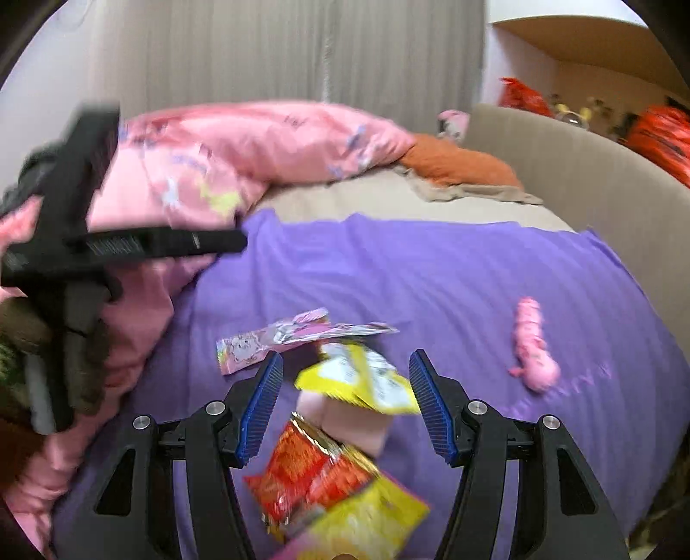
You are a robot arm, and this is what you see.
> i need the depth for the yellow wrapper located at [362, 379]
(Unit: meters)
0.143
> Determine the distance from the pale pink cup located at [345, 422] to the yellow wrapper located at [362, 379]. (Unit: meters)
0.043
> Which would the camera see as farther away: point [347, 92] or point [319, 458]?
point [347, 92]
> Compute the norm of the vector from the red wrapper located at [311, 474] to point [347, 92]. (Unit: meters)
2.038
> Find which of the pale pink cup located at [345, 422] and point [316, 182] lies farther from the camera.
point [316, 182]
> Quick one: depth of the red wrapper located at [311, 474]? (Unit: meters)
0.139
